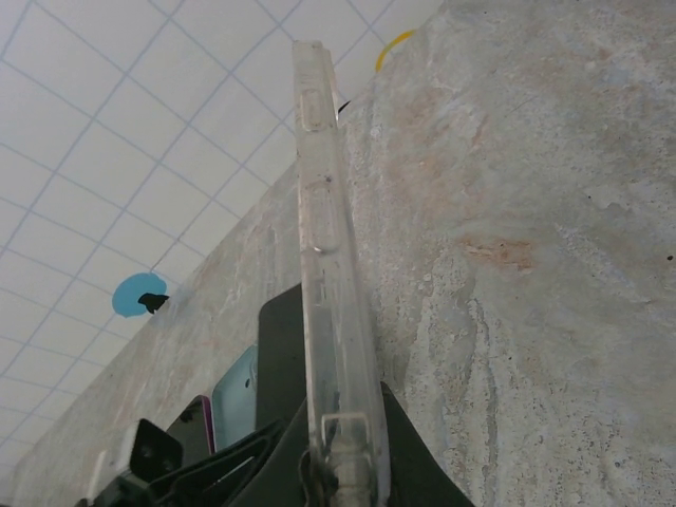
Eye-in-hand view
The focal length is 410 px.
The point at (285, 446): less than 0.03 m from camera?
nope
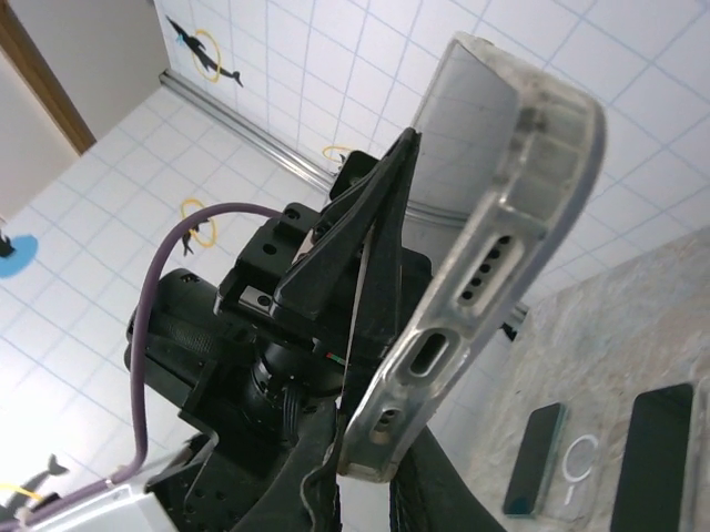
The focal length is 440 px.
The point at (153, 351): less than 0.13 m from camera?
nope
